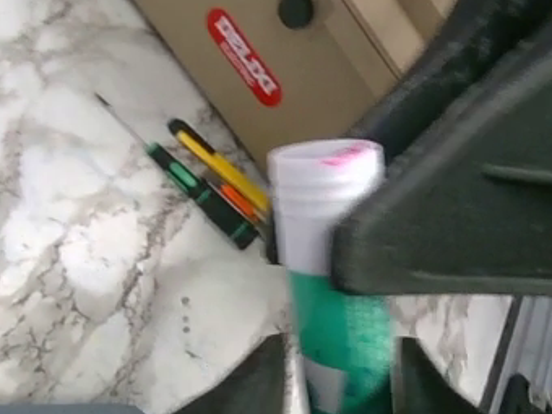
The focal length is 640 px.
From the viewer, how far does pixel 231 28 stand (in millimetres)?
471

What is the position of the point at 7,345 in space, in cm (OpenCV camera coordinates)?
(-14.4, 7.6, 36.1)

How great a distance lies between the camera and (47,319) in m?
0.38

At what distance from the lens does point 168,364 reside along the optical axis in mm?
409

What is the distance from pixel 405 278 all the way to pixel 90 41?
0.42 metres

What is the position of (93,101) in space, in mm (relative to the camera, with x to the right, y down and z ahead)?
(-123, -71, 467)

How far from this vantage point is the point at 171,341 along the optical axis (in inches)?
16.46

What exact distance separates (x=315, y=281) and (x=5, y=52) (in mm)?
390

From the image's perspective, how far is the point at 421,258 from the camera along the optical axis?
0.12m

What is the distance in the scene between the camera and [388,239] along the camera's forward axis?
0.366 feet

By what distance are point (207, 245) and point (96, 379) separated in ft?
0.42

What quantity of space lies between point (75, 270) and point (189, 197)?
10.5 centimetres

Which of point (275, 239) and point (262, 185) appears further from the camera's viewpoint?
point (262, 185)

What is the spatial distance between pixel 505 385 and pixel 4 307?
464mm

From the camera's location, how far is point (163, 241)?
45.0 cm

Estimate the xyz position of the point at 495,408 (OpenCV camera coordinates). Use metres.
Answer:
(0.214, 0.196, 0.584)

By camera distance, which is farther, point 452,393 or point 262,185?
point 262,185

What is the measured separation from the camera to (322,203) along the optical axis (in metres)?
0.11

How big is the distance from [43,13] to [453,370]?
441 millimetres

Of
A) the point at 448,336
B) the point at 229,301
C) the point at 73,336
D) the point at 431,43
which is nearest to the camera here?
the point at 431,43

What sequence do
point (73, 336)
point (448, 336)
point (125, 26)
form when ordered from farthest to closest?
point (448, 336) > point (125, 26) > point (73, 336)

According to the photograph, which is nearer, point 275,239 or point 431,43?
point 275,239

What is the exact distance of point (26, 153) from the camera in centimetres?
42.0
